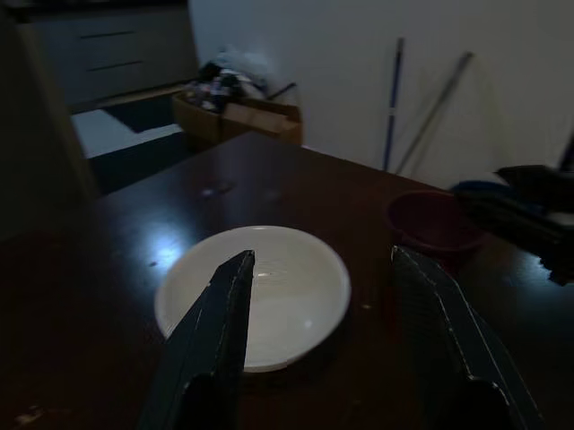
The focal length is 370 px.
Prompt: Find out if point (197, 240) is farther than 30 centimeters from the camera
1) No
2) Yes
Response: 2

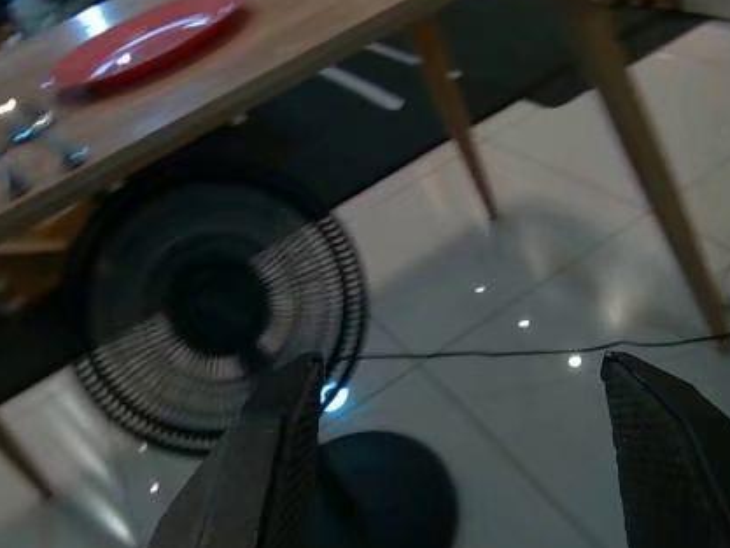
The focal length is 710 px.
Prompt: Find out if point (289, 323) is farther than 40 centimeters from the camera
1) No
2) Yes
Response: 2

